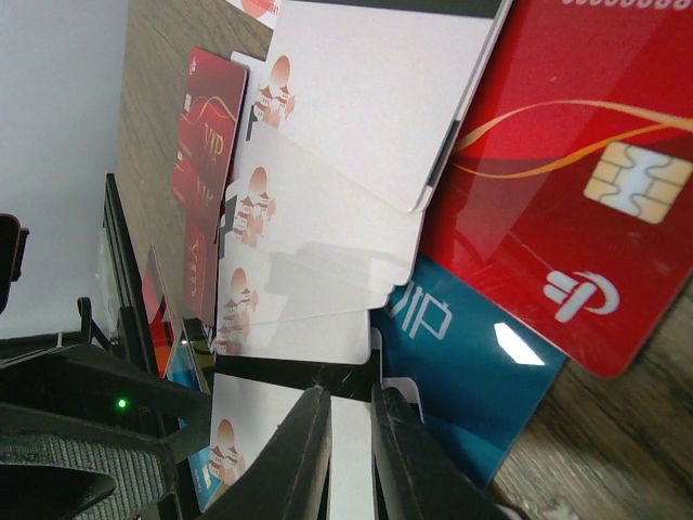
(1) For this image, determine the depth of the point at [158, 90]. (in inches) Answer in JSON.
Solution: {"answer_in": 10.9}
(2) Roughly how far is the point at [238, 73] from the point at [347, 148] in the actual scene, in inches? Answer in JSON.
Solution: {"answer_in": 3.4}
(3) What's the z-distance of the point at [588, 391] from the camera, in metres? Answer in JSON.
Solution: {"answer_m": 0.064}
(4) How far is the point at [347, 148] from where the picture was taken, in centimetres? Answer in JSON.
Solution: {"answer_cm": 10.3}
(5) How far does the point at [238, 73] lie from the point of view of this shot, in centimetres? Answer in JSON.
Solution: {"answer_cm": 16.4}
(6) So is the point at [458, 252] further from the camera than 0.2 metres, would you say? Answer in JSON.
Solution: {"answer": false}
